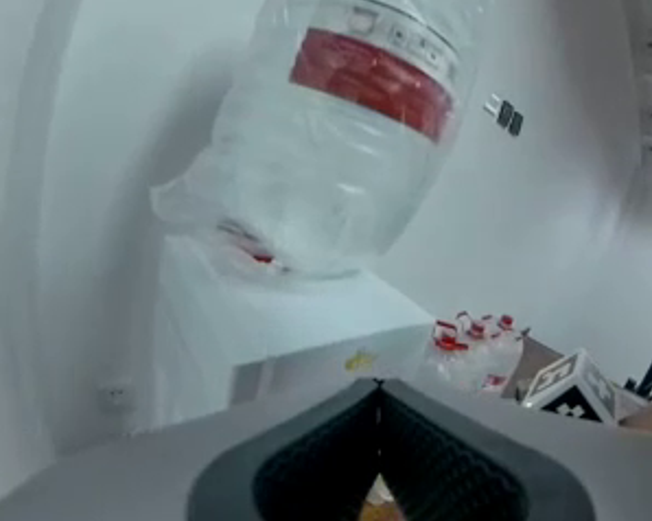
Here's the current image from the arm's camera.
<question>Distance, pixel (125, 230) to pixel (84, 88), in millimeters? Use a full sentence.</question>
<answer>The estimated distance from pixel (84, 88) to pixel (125, 230) is 248 mm.</answer>
<question>Next, the distance between pixel (296, 68) and pixel (327, 154). Give it in millimeters. Use a full sentence.</question>
<answer>The distance of pixel (296, 68) from pixel (327, 154) is about 90 mm.</answer>
<question>So which is further, pixel (515, 55) or pixel (296, 68)? Use a full sentence.</question>
<answer>Out of pixel (515, 55) and pixel (296, 68), the one further from the camera is pixel (515, 55).</answer>
<question>For this image, determine the depth of pixel (84, 88). Give it in millimeters. Use a full sentence.</question>
<answer>Pixel (84, 88) has a depth from the camera of 433 mm.</answer>
<question>Could you estimate how far pixel (327, 154) is from the camera, in millimeters? Use a full sentence.</question>
<answer>Pixel (327, 154) lies at roughly 300 mm from the camera.</answer>
